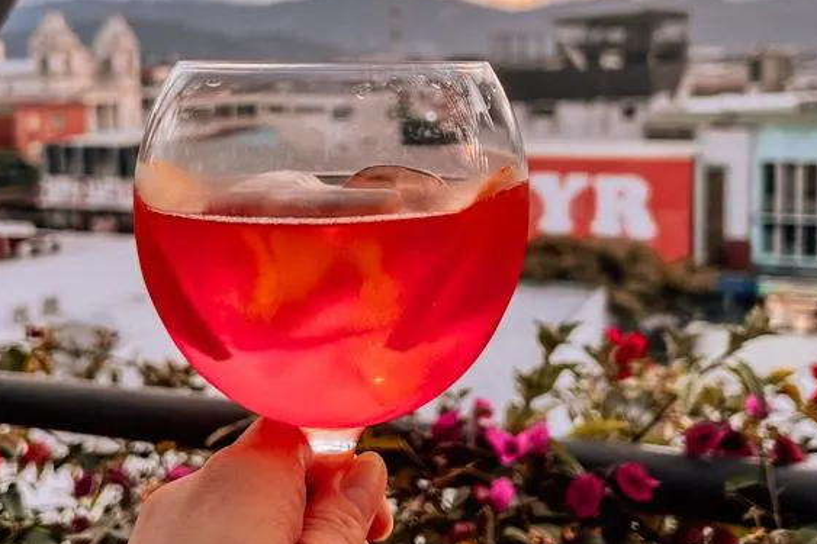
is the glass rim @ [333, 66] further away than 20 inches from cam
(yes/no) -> No
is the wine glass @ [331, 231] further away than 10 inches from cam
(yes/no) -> Yes
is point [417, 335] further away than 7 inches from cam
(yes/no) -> Yes
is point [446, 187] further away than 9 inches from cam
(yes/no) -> Yes
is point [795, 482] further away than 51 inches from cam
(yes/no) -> No
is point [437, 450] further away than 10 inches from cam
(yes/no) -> Yes
